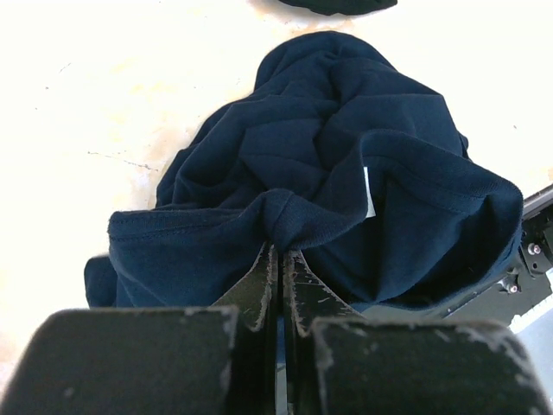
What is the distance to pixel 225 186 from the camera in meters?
0.237

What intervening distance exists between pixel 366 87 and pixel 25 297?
0.310m

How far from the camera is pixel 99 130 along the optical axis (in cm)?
27.3

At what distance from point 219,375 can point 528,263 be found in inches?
18.34

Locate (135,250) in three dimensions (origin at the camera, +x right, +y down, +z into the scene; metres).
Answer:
(-0.062, 0.018, 0.143)

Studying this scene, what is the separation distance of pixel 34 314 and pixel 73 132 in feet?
0.473

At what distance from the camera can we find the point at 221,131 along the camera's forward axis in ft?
0.785

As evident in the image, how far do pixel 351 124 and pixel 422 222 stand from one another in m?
0.084

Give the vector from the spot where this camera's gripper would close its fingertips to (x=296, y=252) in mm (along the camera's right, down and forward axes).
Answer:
(5, -2, -21)

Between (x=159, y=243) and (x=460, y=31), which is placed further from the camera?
(x=460, y=31)

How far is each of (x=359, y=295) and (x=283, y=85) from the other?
7.15 inches

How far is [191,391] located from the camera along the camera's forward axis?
29mm

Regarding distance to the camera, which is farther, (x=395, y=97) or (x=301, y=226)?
(x=395, y=97)

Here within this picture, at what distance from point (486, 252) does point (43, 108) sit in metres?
0.327

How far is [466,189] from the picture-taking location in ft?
0.597

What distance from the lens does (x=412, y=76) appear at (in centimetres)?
36.1

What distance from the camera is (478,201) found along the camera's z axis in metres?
0.182

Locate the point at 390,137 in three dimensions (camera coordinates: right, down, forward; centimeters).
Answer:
(6.2, -4.0, 19.0)

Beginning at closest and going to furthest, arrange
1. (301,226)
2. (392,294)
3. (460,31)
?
(301,226) → (392,294) → (460,31)

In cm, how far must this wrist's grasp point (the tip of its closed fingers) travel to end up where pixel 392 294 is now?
8.4

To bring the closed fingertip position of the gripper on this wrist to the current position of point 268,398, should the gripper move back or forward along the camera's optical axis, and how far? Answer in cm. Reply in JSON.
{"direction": "back", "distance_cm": 7.7}

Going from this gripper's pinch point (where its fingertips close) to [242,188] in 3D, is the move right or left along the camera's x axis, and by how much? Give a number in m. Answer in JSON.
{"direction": "left", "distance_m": 0.028}

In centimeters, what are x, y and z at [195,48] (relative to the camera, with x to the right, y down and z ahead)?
(-7.5, -14.1, 29.6)

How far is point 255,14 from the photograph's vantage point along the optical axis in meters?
0.312

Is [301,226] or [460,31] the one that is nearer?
[301,226]

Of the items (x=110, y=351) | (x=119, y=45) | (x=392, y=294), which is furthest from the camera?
(x=119, y=45)

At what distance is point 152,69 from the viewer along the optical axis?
0.285 meters
